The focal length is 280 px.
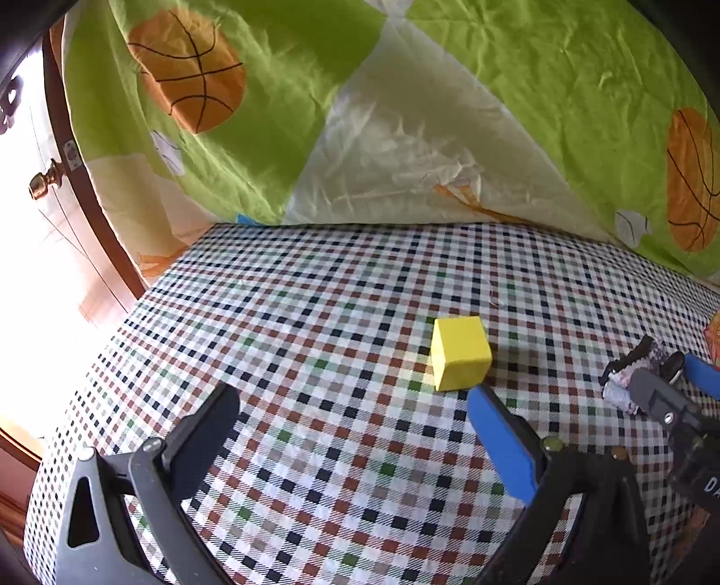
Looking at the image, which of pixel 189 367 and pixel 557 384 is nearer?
pixel 557 384

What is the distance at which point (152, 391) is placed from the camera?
0.15m

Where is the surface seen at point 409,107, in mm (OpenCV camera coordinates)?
(45, -155, 169)

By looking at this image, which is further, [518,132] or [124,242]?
[124,242]

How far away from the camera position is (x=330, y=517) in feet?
0.33

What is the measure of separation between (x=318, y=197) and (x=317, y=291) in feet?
0.28

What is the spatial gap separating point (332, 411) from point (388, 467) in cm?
4.2

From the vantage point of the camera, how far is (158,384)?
15.9cm

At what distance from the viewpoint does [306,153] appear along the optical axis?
0.682ft

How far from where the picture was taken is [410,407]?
135 mm

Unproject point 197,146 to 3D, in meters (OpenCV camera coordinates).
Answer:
(-0.147, -0.154, 0.200)

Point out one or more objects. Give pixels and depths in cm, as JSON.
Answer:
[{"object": "checked cloth", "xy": [315, 314], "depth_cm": 18.9}, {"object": "block", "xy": [461, 353], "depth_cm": 12.1}, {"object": "quilt", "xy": [405, 112], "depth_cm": 17.1}]

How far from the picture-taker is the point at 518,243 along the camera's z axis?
216 mm

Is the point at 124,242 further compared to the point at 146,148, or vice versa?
the point at 124,242

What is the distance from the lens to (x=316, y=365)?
0.16m

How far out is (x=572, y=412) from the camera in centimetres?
11.0

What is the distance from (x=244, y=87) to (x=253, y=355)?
0.724ft

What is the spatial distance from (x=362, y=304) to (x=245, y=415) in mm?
105
